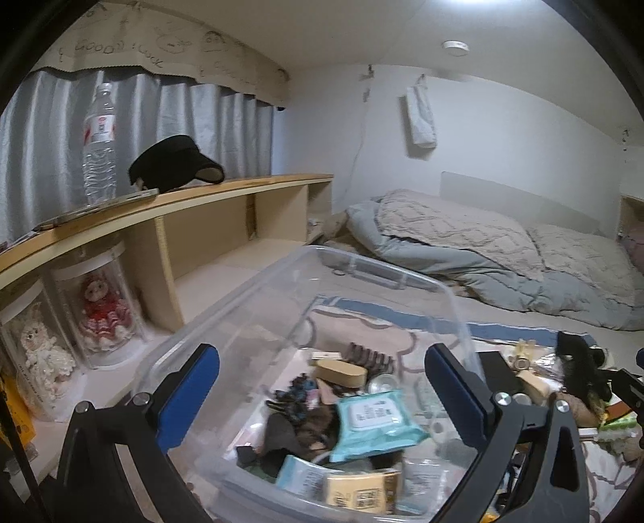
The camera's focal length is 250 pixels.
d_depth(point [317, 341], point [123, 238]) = 0.150 m
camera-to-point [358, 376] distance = 0.366 m
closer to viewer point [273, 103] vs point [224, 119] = point [224, 119]
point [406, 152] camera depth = 1.063 m
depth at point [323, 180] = 1.156 m
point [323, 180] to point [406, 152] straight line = 0.442 m
